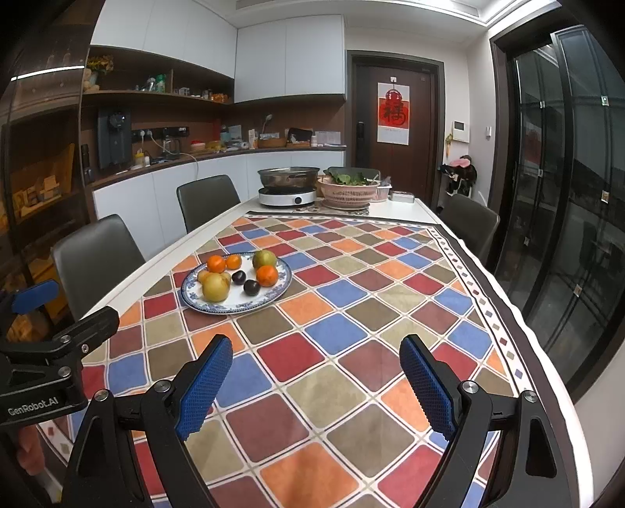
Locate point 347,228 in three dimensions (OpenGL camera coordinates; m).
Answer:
(0.095, 0.123, -0.721)

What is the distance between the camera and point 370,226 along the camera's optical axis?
750 millimetres

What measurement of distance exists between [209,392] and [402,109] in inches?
104.54

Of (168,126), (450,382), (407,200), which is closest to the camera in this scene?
(450,382)

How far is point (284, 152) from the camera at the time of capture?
1.931 metres

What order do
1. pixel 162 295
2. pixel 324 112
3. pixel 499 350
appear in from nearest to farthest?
pixel 499 350, pixel 162 295, pixel 324 112

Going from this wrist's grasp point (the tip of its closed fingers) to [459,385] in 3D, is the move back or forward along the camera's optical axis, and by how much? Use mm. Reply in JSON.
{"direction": "back", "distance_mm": 61}

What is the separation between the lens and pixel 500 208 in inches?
57.86

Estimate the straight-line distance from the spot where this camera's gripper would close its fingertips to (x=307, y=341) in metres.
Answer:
0.201

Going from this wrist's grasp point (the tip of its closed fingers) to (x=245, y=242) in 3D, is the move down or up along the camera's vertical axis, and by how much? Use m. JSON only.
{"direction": "up", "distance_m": 0.107}

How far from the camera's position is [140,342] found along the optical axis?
0.291 meters

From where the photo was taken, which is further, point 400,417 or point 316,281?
point 316,281

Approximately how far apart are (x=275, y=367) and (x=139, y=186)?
1.151 m

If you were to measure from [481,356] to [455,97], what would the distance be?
2507 millimetres

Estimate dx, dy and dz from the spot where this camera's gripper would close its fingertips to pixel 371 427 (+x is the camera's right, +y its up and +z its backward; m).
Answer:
(0.056, -0.126, -0.075)

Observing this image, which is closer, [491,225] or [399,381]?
[399,381]

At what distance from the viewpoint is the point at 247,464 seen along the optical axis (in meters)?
0.164

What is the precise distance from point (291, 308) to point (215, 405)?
19.9 centimetres

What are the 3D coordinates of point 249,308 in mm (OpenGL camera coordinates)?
(-105, -61, -362)

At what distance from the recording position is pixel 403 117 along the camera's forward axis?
1975 millimetres

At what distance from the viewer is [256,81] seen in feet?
5.289

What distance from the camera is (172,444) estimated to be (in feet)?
0.146

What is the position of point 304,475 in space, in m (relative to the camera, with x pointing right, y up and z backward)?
(-0.011, -0.187, -0.159)

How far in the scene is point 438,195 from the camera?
211.5 centimetres

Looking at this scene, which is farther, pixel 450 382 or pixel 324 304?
pixel 324 304

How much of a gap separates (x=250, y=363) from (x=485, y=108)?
2374mm

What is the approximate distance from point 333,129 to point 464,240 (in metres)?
1.806
